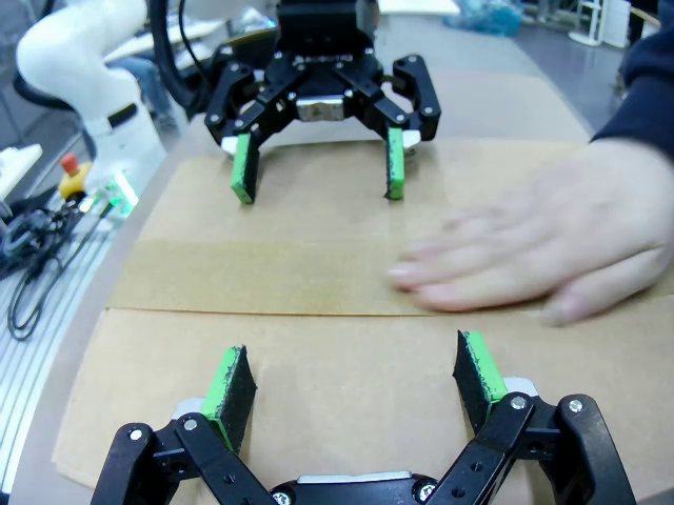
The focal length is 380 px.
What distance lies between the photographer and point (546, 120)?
1.567 ft

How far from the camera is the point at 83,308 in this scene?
32.8cm

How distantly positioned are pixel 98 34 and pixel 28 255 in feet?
1.44

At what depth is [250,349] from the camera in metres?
0.17

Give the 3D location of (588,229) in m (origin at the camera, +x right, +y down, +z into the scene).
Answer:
(0.113, -0.014, 0.148)

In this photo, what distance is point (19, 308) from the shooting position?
1.663 feet

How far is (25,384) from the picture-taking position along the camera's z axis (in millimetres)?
408

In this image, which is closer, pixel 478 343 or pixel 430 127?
pixel 478 343

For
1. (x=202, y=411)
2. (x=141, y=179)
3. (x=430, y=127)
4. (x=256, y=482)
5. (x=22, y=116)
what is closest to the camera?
(x=256, y=482)

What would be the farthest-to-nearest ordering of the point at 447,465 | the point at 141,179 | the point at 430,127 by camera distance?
1. the point at 141,179
2. the point at 430,127
3. the point at 447,465

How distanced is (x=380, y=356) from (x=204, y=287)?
3.83 inches

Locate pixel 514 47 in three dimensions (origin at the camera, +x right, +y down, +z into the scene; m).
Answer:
(1.650, -1.993, 2.948)

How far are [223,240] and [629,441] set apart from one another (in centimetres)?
22.6

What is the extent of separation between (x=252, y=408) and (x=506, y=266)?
0.409 ft

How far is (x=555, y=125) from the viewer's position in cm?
46.7

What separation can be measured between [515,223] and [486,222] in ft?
0.05

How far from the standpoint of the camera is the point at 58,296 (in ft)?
1.69

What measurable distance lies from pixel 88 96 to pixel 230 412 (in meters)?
0.56

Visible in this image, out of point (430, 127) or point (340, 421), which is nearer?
point (340, 421)

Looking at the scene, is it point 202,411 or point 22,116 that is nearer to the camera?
point 202,411

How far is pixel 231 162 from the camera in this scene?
0.27 m

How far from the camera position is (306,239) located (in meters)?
0.21

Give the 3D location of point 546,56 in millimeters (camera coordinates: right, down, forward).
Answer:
(1912, -1881, 2819)
